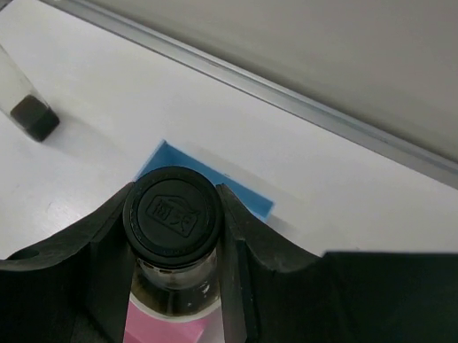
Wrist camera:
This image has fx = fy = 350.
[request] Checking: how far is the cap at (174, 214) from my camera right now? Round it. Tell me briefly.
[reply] In camera coordinates, the cap at (174, 214) has a depth of 4 inches.
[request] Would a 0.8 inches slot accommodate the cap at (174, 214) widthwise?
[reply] Nope
